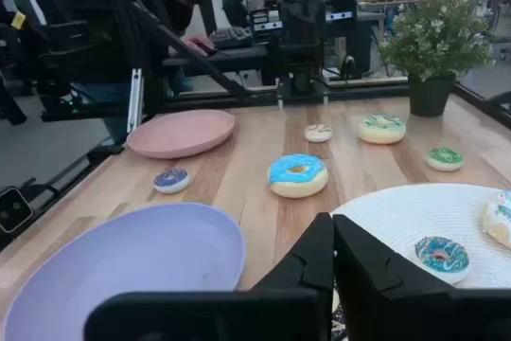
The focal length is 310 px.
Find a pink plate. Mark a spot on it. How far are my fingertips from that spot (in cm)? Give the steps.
Where the fingertips would meet: pixel (332, 227), depth ≈ 10.9 cm
Pink plate: pixel (184, 133), depth ≈ 61.6 cm
Forward = object depth - fingertip depth = 61.6 - 10.9 = 50.7 cm
Right of the fingertips ≈ -24.7 cm
Down from the fingertips ≈ -10.2 cm
Total distance = √(forward² + right² + down²) = √(50.7² + (-24.7)² + (-10.2)²) = 57.3 cm
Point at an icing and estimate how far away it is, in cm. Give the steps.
Pixel: (283, 174)
Edges: (269, 169), (322, 167)
Size in the image = √((322 - 269)² + (169 - 167)²) = 53 px
Actual size ≈ 7.2 cm
Distance = focal length × actual size / size in the image = 310 × 7.2 / 53 = 42.1 cm
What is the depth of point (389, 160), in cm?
47.5
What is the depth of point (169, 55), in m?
0.763
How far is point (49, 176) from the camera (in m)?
0.539
